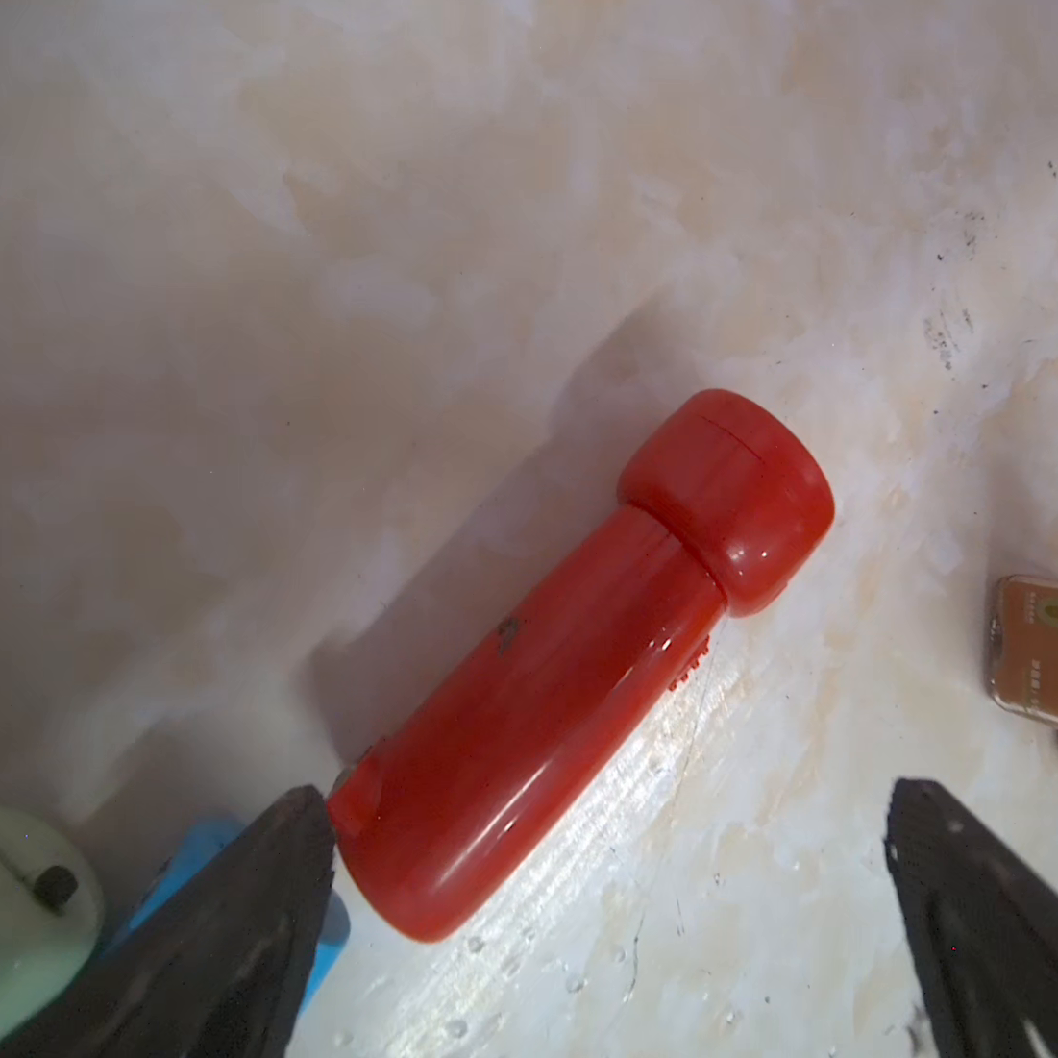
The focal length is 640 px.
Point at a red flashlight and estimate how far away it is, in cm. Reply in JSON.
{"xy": [572, 670], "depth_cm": 13.1}
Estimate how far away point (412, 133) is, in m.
0.156
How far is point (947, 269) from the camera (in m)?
0.222
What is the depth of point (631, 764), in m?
0.171
